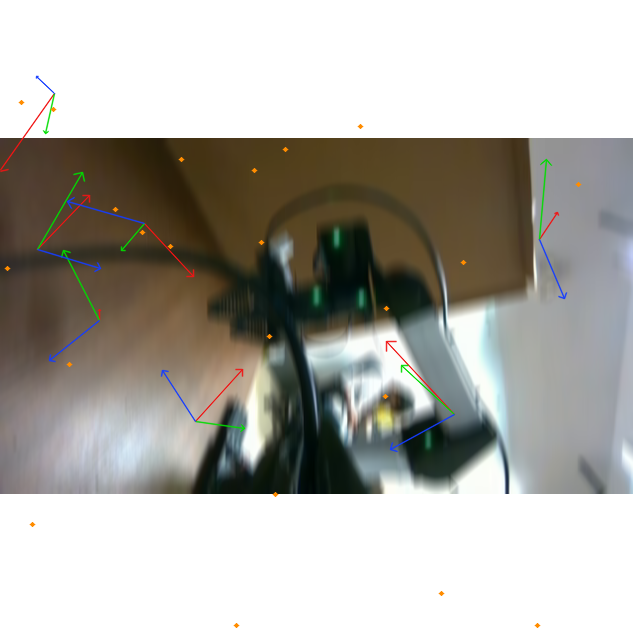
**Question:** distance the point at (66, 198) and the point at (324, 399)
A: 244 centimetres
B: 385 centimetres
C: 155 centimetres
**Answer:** A

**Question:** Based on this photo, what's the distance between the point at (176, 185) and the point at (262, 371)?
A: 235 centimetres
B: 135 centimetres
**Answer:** A

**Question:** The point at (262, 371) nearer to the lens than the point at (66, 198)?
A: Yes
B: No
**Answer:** B

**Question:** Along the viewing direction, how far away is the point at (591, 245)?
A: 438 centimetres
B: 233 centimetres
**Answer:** B

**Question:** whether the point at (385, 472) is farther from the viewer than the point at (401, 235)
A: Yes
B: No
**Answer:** B

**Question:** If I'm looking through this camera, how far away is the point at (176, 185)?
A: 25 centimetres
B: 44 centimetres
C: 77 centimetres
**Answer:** C

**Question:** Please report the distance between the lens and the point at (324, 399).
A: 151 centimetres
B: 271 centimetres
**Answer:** B

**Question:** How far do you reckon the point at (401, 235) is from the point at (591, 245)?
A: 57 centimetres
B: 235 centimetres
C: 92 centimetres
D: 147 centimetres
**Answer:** B

